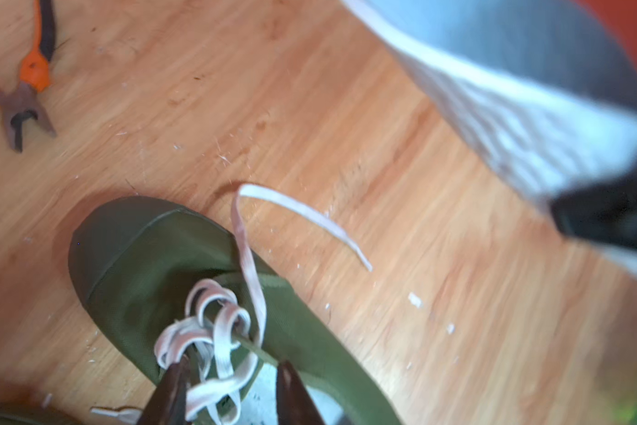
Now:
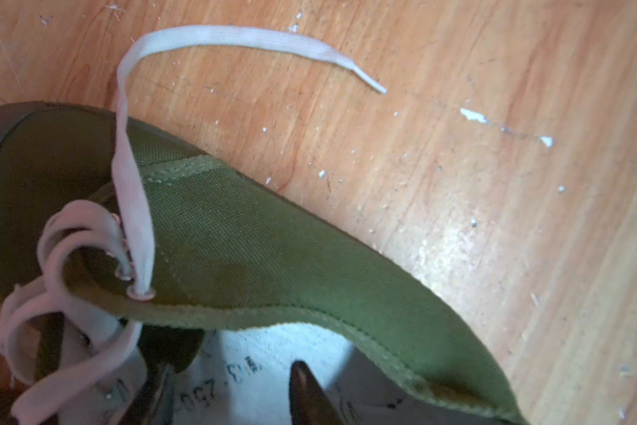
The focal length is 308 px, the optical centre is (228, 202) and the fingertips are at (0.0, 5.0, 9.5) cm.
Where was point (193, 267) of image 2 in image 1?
[277, 341]
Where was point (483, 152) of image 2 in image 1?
[417, 324]
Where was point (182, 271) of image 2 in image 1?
[272, 341]
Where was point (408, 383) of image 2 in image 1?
out of view
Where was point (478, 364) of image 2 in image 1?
out of view
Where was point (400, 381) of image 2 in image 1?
out of view
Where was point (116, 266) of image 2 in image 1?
[240, 327]
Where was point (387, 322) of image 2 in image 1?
[369, 405]
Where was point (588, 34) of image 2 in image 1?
[473, 275]
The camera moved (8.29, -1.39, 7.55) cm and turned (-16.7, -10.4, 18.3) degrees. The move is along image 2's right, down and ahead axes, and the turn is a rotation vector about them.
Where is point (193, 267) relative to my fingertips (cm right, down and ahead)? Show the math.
Match in image 1: (277, 341)
Lens distortion: small
With the camera's turn undone = (277, 341) rotated by (16.7, 10.4, -18.3) degrees = (357, 219)
Parallax in x = 357 - 193 = 164 px
Pixels from centre = 357 - 228 = 129 px
Depth = (focal length · move right - pixels from centre · move ahead) / parallax = (308 · 8.29 - 129 · 7.55) / 164 = (2553.32 - 973.95) / 164 = 1579.37 / 164 = 9.6 cm
Right of the camera = (x - centre x) · depth / focal length = (193 - 228) · 9.6 / 308 = -1.1 cm
Down from the camera = (y - centre y) · depth / focal length = (267 - 202) · 9.6 / 308 = 2.0 cm
Offset = (right, down, depth) - fingertips = (-1.1, 2.0, 9.6) - (0.0, 5.0, 9.5) = (-1.1, -3.0, 0.1) cm
If I closed now, would that point be between the fingertips? no
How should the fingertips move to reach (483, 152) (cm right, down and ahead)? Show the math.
Match in image 1: (417, 324)
Lens distortion: small, but non-square pixels can throw off triangulation
Depth by eye ≈ 14.6 cm
Right of the camera ≈ 12.0 cm
Down from the camera ≈ -2.2 cm
Offset = (right, down, depth) - fingertips = (12.0, -2.2, 14.6) - (0.0, 5.0, 9.5) = (12.0, -7.2, 5.1) cm
If I closed now, would that point be between the fingertips? no
